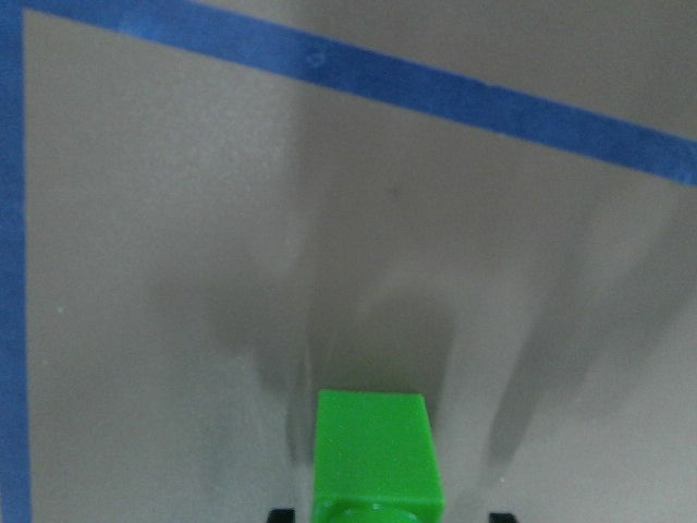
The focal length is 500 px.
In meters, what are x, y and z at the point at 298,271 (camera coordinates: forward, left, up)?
(0.132, 0.013, -0.003)

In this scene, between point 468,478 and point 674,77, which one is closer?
point 674,77

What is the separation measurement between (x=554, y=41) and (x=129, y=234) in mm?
110

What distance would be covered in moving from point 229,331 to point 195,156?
49mm

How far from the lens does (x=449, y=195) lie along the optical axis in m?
0.124

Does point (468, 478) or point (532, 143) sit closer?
point (532, 143)

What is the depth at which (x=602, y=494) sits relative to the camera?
0.169m

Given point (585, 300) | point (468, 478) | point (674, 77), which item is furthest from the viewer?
point (468, 478)

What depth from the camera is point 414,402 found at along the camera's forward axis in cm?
14.7

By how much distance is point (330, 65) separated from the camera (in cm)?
11.1

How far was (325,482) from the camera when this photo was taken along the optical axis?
0.122 m

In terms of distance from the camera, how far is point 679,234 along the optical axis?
0.427 ft

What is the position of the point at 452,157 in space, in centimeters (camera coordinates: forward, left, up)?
(12.0, -2.4, 2.4)

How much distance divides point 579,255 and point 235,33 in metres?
0.100

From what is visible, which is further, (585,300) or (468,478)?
(468,478)

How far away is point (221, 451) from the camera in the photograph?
0.516 ft

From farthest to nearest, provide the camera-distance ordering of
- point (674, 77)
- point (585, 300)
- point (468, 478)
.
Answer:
point (468, 478) → point (585, 300) → point (674, 77)

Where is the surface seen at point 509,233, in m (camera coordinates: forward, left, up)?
(0.129, -0.041, 0.007)

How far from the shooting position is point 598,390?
0.151 metres

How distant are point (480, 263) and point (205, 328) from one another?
3.01 inches

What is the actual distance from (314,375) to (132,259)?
59 mm

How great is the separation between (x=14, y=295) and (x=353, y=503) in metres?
0.102

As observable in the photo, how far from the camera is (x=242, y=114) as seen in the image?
11.5cm
